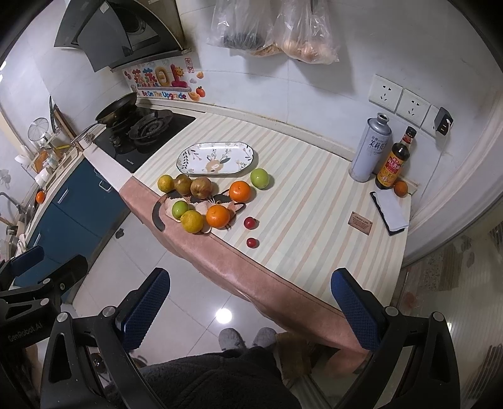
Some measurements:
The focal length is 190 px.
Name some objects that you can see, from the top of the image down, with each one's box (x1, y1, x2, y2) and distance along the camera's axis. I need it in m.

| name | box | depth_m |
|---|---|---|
| black frying pan | [96, 92, 137, 126] | 0.790 |
| black gas stove | [94, 107, 195, 173] | 0.828 |
| silver metal canister | [349, 113, 392, 182] | 0.417 |
| soy sauce bottle | [375, 126, 417, 189] | 0.498 |
| white floral tray | [177, 142, 254, 175] | 0.670 |
| green fruit | [250, 168, 269, 189] | 0.561 |
| yellow fruit | [157, 175, 174, 193] | 0.589 |
| orange fruit | [393, 180, 408, 198] | 0.507 |
| orange fruit | [229, 181, 251, 202] | 0.543 |
| green fruit | [172, 200, 189, 220] | 0.533 |
| orange fruit | [206, 204, 230, 228] | 0.506 |
| yellow fruit | [180, 210, 204, 233] | 0.496 |
| red cherry | [244, 217, 257, 229] | 0.517 |
| red cherry | [246, 238, 258, 248] | 0.493 |

